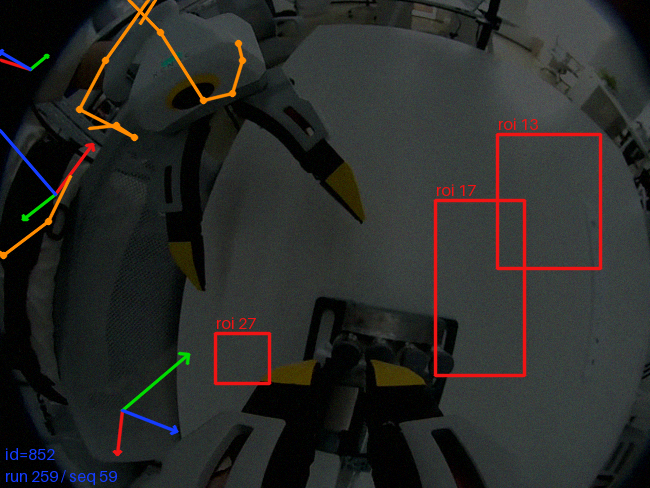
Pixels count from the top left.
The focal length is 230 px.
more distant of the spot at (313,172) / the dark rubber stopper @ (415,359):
spot at (313,172)
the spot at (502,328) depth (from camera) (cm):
17
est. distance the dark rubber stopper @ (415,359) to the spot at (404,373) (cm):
5
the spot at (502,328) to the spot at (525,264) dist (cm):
8
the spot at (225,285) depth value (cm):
22
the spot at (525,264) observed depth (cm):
19
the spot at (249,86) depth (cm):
10
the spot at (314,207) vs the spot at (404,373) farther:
spot at (314,207)
